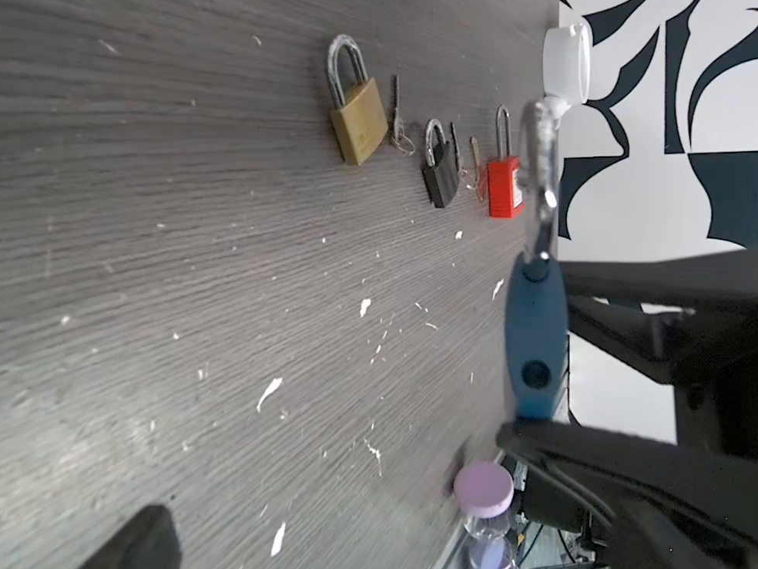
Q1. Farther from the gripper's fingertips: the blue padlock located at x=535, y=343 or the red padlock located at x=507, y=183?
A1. the red padlock

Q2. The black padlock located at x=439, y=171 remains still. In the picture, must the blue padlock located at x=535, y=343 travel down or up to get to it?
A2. up

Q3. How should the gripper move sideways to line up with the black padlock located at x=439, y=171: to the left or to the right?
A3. right

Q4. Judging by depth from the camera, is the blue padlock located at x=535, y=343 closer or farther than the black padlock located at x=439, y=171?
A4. closer

